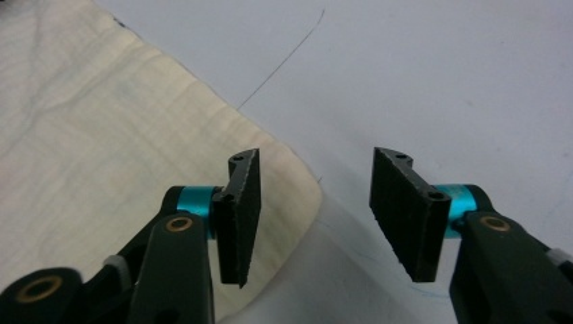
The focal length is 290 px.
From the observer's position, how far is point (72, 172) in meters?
0.143

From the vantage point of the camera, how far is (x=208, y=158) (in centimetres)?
13.5

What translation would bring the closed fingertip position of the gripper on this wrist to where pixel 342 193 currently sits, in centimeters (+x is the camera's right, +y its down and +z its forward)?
(1.4, 0.6, 0.7)

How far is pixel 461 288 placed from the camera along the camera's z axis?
65mm

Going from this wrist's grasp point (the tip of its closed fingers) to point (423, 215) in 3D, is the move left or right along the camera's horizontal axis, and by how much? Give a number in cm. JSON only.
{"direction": "right", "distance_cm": 2.3}

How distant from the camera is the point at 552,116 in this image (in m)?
0.120

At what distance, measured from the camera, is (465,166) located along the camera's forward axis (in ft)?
0.382

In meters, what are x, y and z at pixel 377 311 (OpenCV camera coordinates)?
(0.032, 0.052, 0.101)

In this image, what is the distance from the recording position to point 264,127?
138mm

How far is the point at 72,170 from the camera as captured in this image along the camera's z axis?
0.469ft

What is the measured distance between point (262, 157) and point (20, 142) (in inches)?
5.25

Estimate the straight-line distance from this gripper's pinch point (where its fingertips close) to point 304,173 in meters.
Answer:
0.013

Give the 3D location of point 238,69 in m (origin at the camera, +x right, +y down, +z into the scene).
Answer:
(-0.025, -0.048, 0.154)

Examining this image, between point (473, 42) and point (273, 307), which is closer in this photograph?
point (273, 307)

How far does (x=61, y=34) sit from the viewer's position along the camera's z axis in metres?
0.188

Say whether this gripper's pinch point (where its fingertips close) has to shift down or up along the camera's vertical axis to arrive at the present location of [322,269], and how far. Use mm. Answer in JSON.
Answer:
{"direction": "down", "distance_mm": 33}

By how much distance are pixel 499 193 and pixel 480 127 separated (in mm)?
29

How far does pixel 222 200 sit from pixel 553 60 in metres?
0.156

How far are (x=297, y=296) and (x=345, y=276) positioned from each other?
0.019m

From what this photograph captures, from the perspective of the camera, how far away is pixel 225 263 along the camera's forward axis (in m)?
0.072

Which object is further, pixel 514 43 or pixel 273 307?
pixel 514 43

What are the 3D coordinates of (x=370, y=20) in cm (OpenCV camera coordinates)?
(4.5, -7.5, 15.5)

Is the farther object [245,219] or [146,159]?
[146,159]

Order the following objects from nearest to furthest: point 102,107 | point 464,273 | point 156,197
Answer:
point 464,273 < point 156,197 < point 102,107

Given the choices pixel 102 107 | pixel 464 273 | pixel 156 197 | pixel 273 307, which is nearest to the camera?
pixel 464 273

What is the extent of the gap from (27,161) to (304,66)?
150 mm

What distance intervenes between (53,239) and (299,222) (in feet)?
0.360
